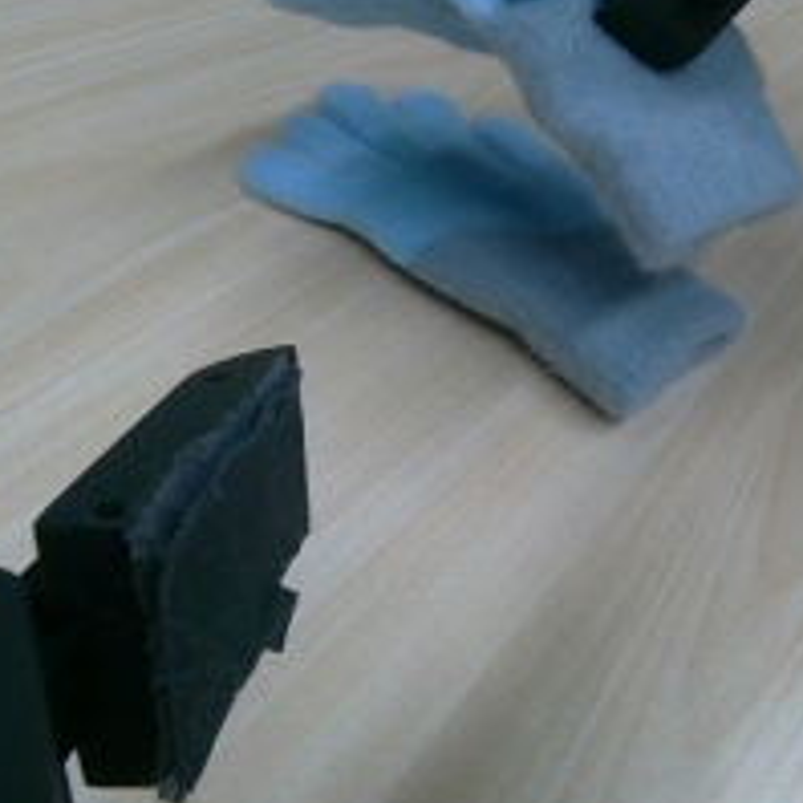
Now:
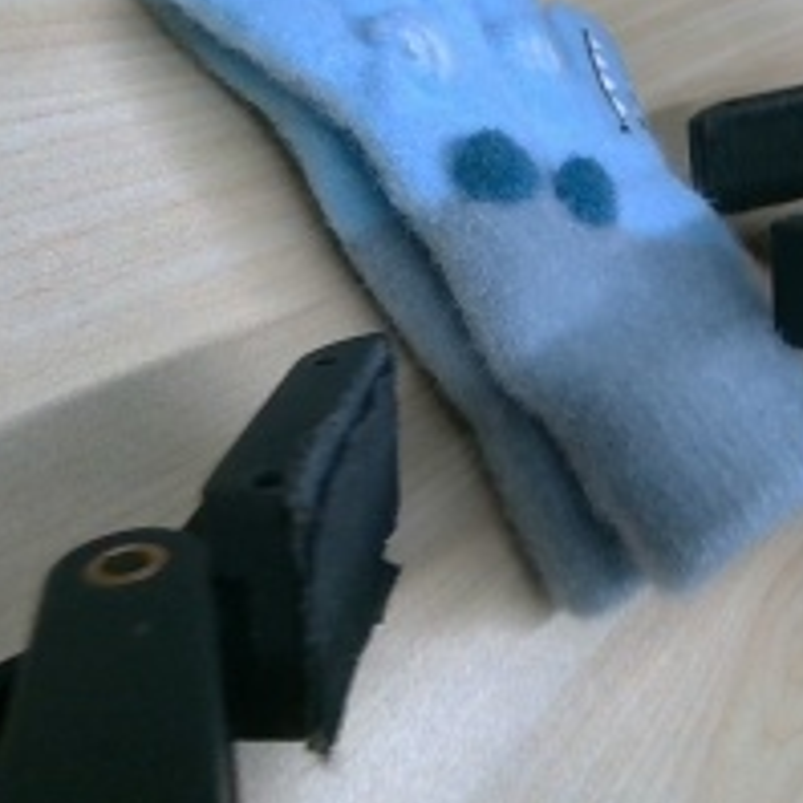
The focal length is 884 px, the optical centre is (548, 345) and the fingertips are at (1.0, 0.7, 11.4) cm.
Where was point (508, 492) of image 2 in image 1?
[552, 357]
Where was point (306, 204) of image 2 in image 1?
[381, 264]
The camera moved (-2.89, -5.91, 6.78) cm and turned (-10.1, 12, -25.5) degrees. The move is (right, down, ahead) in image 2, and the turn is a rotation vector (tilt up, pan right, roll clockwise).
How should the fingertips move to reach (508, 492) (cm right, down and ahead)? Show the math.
Match in image 1: (552, 357)
Lens distortion: small
Without the rotation = (552, 357) rotated by (10.1, -12, 25.5) degrees = (398, 162)
Shift in y = 162 - 492 = -330 px
Pixels from centre = 162 - 345 = -183 px
Depth = (focal length × move down - pixels from centre × move ahead) / shift = (884 × (-5.91) - (-183) × 6.78) / (-330) = (-5224.44 - (-1240.74)) / (-330) = -3983.7 / (-330) = 12.1 cm
Right of the camera = (x - centre x) × depth / focal length = (508 - 548) × 12.1 / 884 = -0.5 cm
Down from the camera = (y - centre y) × depth / focal length = (492 - 345) × 12.1 / 884 = 2.0 cm
Offset = (right, down, depth) - fingertips = (-0.5, 2.0, 12.1) - (1.0, 0.7, 11.4) = (-1.5, 1.3, 0.7) cm
Would the fingertips close on that exact spot? maybe
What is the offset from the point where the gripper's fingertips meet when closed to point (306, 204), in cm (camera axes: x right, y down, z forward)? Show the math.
Match in image 1: (381, 264)
Lens distortion: small
Without the rotation = (381, 264) rotated by (10.1, -12, 25.5) degrees = (268, -18)
Shift in y = -18 - 204 = -222 px
Pixels from centre = -18 - 345 = -363 px
Depth = (focal length × move down - pixels from centre × move ahead) / shift = (884 × (-5.91) - (-363) × 6.78) / (-222) = (-5224.44 - (-2461.14)) / (-222) = -2763.3 / (-222) = 12.4 cm
Right of the camera = (x - centre x) × depth / focal length = (306 - 548) × 12.4 / 884 = -3.4 cm
Down from the camera = (y - centre y) × depth / focal length = (204 - 345) × 12.4 / 884 = -2.0 cm
Offset = (right, down, depth) - fingertips = (-3.4, -2.0, 12.4) - (1.0, 0.7, 11.4) = (-4.4, -2.7, 1.0) cm
Would the fingertips close on that exact spot? no
